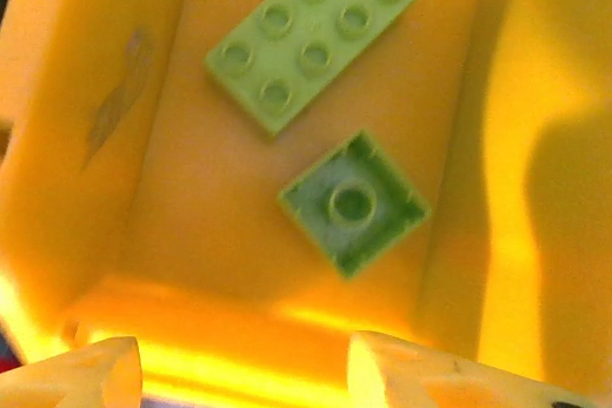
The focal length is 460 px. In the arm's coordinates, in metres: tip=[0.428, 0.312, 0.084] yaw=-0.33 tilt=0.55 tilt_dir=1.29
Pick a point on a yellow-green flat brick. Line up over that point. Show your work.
Yellow-green flat brick: at (314, 24)
Going straight down, the gripper lands at: (247, 333)
Error right in the picture ≈ 0.021 m
Error up in the picture ≈ 0.087 m
Picture right, in the arm's axes = (cos(yaw), sin(yaw)) = (cos(-0.33), sin(-0.33)) = (0.946, -0.324)
Picture up, in the arm's axes = (-sin(yaw), cos(yaw)) = (0.324, 0.946)
Move = error right × picture right + error up × picture up = 0.021 × (0.946, -0.324) + 0.087 × (0.324, 0.946) = (0.048, 0.075) m
Target = tip + move = (0.428, 0.312) + (0.048, 0.075) = (0.476, 0.387) m
Distance to move = √(0.048² + 0.075²) = 0.089 m
Lined up to begin with (within 0.02 m)? 0.089 ≥ 0.02, so no
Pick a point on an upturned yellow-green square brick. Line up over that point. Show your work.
Upturned yellow-green square brick: at (353, 202)
Going straight down, the gripper lands at: (247, 333)
Error right in the picture ≈ 0.031 m
Error up in the picture ≈ 0.034 m
Picture right, in the arm's axes = (cos(yaw), sin(yaw)) = (cos(-0.33), sin(-0.33)) = (0.946, -0.324)
Picture up, in the arm's axes = (-sin(yaw), cos(yaw)) = (0.324, 0.946)
Move = error right × picture right + error up × picture up = 0.031 × (0.946, -0.324) + 0.034 × (0.324, 0.946) = (0.040, 0.022) m
Target = tip + move = (0.428, 0.312) + (0.040, 0.022) = (0.468, 0.334) m
Distance to move = √(0.040² + 0.022²) = 0.046 m
Lined up to begin with (within 0.02 m)? 0.046 ≥ 0.02, so no
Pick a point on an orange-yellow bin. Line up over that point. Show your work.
Orange-yellow bin: at (155, 194)
Going straight down, the gripper lands at: (247, 333)
Error right in the picture ≈ -0.030 m
Error up in the picture ≈ 0.038 m
Picture right, in the arm's axes = (cos(yaw), sin(yaw)) = (cos(-0.33), sin(-0.33)) = (0.946, -0.324)
Picture up, in the arm's axes = (-sin(yaw), cos(yaw)) = (0.324, 0.946)
Move = error right × picture right + error up × picture up = -0.030 × (0.946, -0.324) + 0.038 × (0.324, 0.946) = (-0.016, 0.046) m
Target = tip + move = (0.428, 0.312) + (-0.016, 0.046) = (0.412, 0.358) m
Distance to move = √((-0.016)² + 0.046²) = 0.049 m
Lined up to begin with (within 0.02 m)? 0.049 ≥ 0.02, so no
